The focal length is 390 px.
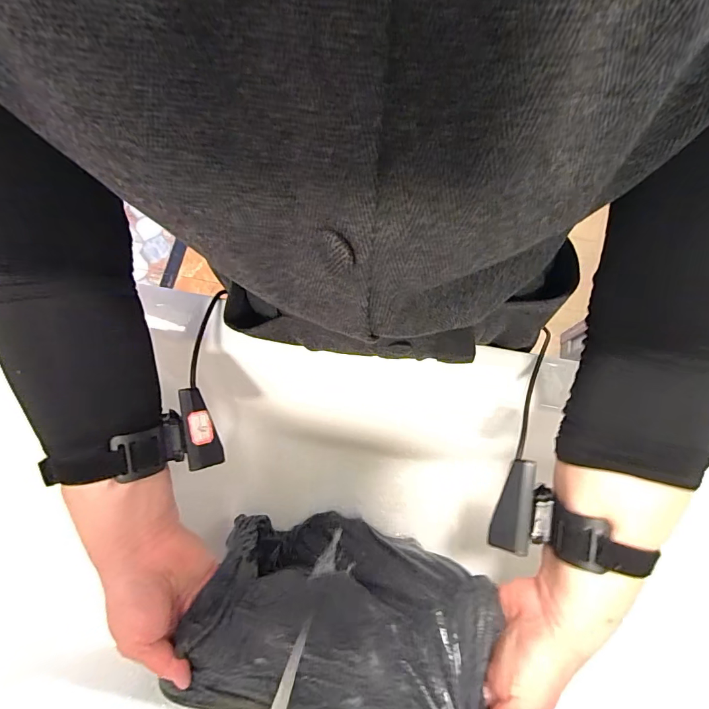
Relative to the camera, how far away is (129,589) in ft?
0.953

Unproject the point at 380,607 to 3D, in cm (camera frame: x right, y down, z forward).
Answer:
(2.4, 22.3, 33.4)

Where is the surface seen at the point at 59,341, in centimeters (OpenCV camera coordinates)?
(-20.4, -0.8, 28.9)

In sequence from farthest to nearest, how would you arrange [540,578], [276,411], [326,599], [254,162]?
[276,411] → [326,599] → [540,578] → [254,162]

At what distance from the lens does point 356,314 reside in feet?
0.583

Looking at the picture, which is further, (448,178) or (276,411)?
(276,411)

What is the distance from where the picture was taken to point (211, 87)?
136 millimetres

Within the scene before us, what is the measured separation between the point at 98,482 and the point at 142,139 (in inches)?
9.51

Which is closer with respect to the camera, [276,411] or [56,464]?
[56,464]

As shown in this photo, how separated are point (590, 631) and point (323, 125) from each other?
0.321 metres

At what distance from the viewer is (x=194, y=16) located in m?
0.124

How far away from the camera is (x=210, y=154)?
0.487 ft

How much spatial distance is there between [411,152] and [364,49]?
3.1cm

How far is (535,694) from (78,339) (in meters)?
0.393

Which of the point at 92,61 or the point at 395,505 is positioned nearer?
the point at 92,61

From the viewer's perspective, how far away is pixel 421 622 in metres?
0.311

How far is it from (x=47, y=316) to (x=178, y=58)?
0.742 ft

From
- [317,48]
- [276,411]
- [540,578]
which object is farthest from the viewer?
[276,411]

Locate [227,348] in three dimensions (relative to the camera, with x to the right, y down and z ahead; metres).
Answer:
(-0.132, -0.005, 0.425)

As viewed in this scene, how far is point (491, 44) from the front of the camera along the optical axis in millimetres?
108

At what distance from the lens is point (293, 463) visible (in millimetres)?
522

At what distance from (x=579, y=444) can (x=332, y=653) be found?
25.6cm

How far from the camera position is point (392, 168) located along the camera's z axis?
0.450ft
